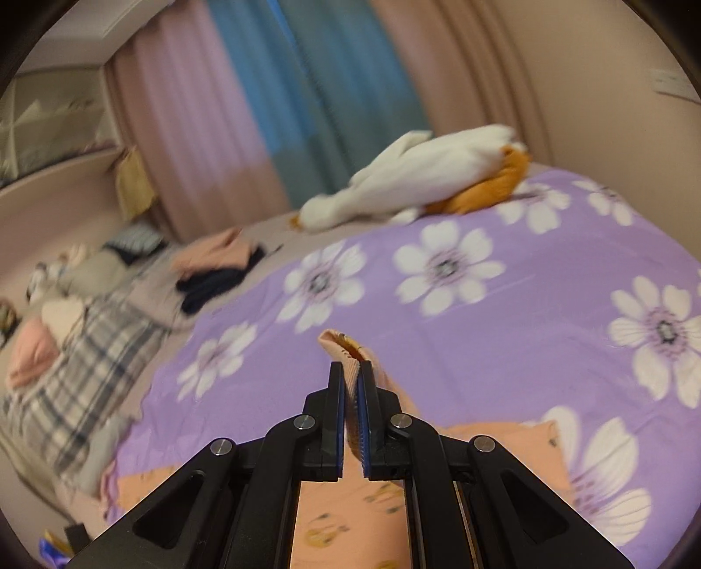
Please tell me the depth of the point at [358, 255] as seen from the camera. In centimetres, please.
63.3 centimetres

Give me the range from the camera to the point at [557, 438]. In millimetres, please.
196 millimetres

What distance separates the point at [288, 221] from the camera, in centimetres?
116.6 centimetres

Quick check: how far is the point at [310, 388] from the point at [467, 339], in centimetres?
25.5 centimetres

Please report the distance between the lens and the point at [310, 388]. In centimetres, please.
41.4 centimetres

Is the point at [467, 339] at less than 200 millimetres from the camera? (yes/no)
No

